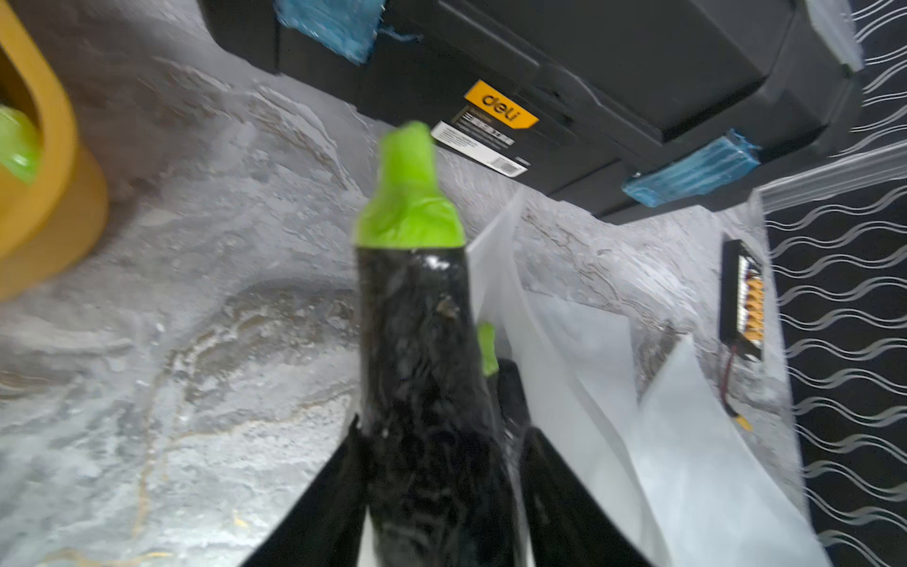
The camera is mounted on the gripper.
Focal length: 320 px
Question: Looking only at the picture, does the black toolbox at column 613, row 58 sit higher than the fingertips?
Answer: Yes.

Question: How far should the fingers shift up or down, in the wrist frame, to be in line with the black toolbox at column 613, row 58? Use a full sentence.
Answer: From the hand camera's perspective, the black toolbox at column 613, row 58 is offset from the gripper centerline by 11cm up.

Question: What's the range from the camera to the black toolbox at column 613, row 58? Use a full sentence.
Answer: Seen from the camera, the black toolbox at column 613, row 58 lies at a depth of 17cm.

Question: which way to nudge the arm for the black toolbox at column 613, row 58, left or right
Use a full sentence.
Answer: For alignment with the black toolbox at column 613, row 58, the direction of travel is right.

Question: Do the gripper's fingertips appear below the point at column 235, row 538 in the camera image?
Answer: No.

